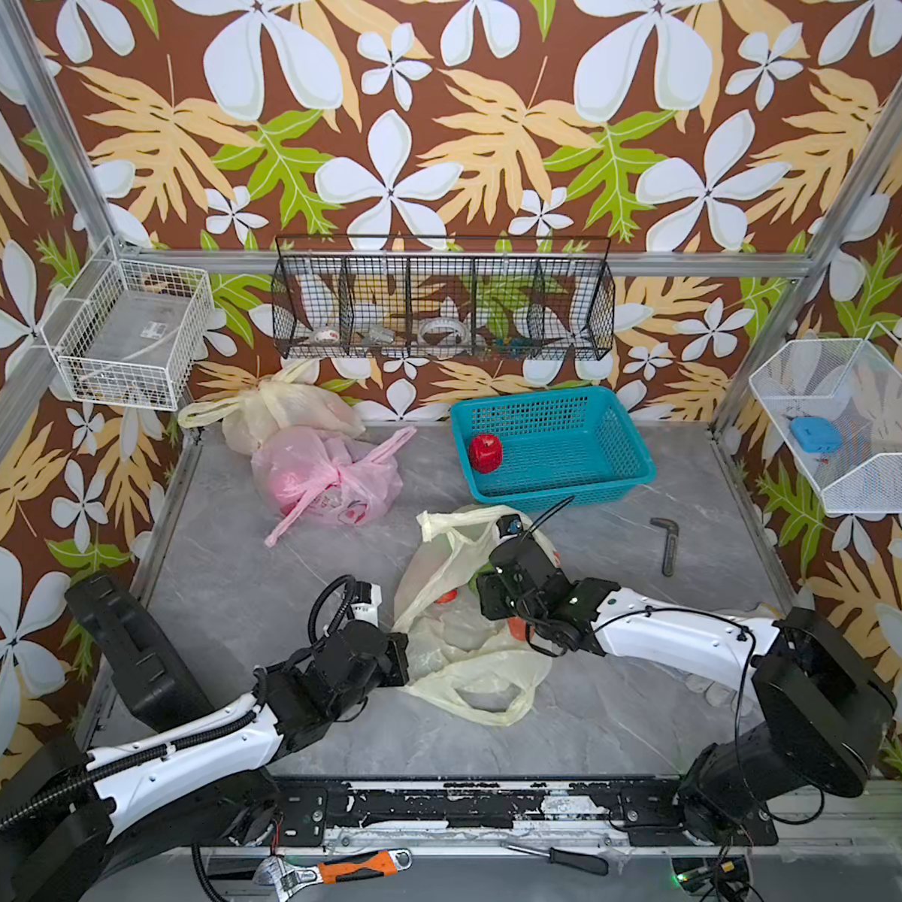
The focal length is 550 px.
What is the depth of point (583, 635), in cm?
62.6
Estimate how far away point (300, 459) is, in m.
1.017
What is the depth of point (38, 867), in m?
0.411
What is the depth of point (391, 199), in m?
0.879
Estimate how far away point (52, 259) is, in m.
0.804
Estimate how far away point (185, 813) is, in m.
0.566
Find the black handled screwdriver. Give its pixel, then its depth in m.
(591, 862), 0.714 m
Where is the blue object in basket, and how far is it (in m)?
(815, 434), 0.849 m
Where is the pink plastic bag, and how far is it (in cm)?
(338, 482), 101.1 cm
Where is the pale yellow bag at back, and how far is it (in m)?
(287, 398), 1.070 m
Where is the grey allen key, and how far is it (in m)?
(672, 527), 1.053 m
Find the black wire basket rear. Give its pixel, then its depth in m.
(347, 295), 0.979 m
